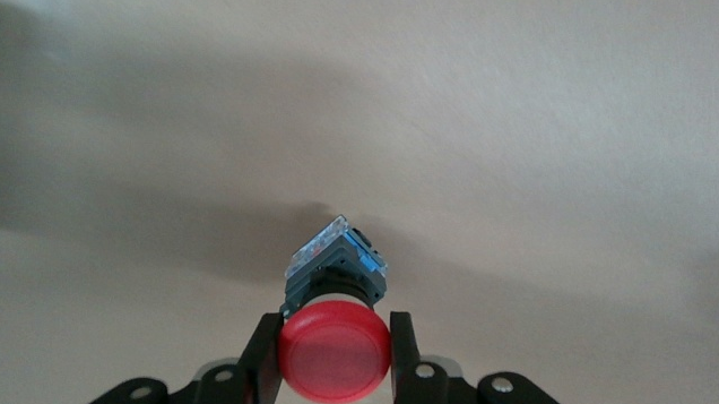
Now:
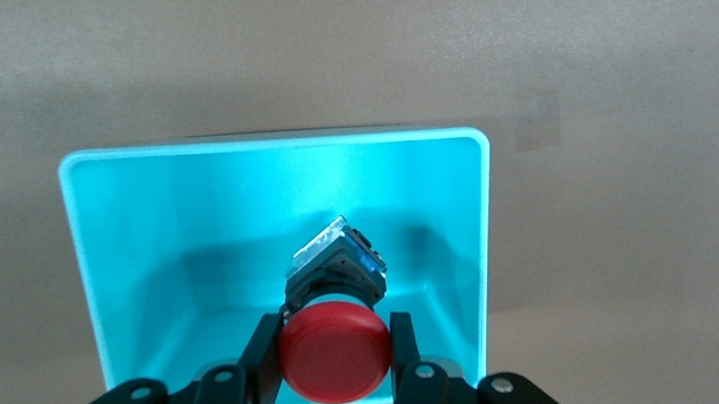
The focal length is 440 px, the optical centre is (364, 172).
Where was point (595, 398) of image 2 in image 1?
[83, 361]
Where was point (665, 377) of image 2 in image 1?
[167, 363]
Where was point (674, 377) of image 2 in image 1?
[177, 366]
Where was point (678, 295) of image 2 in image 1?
[189, 275]
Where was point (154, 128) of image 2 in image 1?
out of view
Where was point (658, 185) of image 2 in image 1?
[175, 141]
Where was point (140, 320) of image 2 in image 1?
out of view
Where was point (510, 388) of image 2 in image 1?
on the gripper
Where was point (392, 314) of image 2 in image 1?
on the gripper
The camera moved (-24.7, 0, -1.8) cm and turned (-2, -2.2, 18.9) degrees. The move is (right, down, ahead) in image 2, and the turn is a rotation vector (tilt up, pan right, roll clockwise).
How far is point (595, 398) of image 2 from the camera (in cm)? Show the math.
Same point in image 1: (83, 361)
Lens distortion: small
Without the rotation = (83, 361) rotated by (2, 2.2, -18.9) degrees = (181, 414)
Shift in x = 181 - 595 = -414 px
Pixels from centre = 181 - 364 = -183 px
Depth = (focal length × move right - pixels from centre × move ahead) / shift = (440 × (-24.7) - (-183) × (-1.8)) / (-414) = (-10868 - 329.4) / (-414) = -11197.4 / (-414) = 27.0 cm
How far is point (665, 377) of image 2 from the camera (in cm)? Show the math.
Same point in image 1: (167, 363)
Lens distortion: small
Without the rotation = (167, 363) rotated by (2, 2.2, -18.9) degrees = (257, 392)
Shift in x = 257 - 665 = -408 px
Pixels from centre = 257 - 364 = -107 px
Depth = (focal length × move right - pixels from centre × move ahead) / shift = (440 × (-24.7) - (-107) × (-1.8)) / (-408) = (-10868 - 192.6) / (-408) = -11060.6 / (-408) = 27.1 cm
